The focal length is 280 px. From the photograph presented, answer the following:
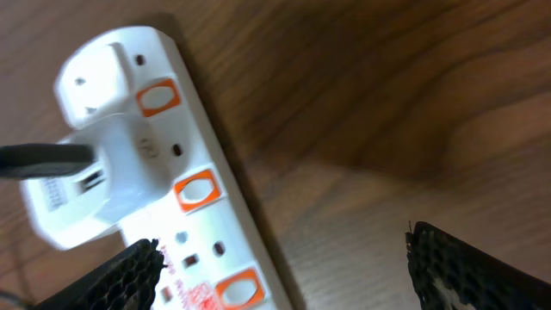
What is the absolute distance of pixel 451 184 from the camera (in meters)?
0.131

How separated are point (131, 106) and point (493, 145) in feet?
0.588

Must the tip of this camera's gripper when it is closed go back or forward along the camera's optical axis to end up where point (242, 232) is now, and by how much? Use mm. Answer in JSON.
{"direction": "forward", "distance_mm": 47}

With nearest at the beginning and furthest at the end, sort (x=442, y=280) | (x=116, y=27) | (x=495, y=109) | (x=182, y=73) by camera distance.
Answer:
(x=442, y=280) < (x=495, y=109) < (x=182, y=73) < (x=116, y=27)

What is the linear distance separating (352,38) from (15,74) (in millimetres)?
247

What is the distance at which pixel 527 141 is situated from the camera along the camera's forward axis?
0.123 metres

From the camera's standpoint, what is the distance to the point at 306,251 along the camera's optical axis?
0.494 ft

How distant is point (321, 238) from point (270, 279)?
0.110 ft

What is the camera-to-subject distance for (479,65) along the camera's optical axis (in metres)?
0.128

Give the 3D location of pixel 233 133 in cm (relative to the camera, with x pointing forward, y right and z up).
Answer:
(16.2, -2.3, 1.2)

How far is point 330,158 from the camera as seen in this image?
0.147 m

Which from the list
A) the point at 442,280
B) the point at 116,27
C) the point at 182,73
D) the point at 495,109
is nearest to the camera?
the point at 442,280

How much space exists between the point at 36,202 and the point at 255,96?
11.7cm

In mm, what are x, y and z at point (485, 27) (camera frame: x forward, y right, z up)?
(128, 98, 58)

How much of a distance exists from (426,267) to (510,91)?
0.329 ft

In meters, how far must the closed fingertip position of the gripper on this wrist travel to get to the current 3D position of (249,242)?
0.051

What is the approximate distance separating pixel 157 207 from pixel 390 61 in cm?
14.0

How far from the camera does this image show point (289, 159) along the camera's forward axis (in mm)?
153

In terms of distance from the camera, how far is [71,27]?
0.195 metres

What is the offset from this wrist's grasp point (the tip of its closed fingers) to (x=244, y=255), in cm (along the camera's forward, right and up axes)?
(4.5, -1.4, -1.6)

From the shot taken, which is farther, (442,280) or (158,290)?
(158,290)

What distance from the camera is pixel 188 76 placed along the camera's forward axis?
16.4cm

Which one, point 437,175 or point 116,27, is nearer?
point 437,175

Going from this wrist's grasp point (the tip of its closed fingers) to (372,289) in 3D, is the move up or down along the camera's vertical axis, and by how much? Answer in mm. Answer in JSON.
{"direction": "down", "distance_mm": 34}

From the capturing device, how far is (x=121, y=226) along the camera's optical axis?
6.07 inches

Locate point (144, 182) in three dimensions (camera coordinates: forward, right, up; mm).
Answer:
(120, -55, -12)
